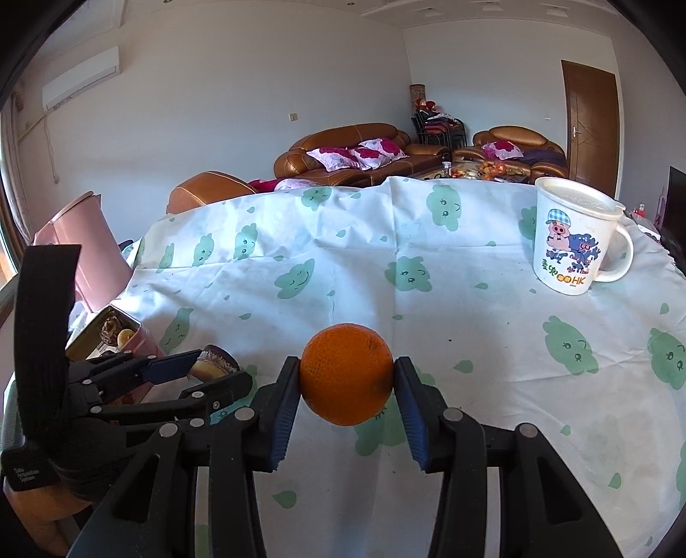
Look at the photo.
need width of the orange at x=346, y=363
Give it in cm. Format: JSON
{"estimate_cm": 4.0}
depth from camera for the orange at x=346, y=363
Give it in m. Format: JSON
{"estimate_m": 0.103}
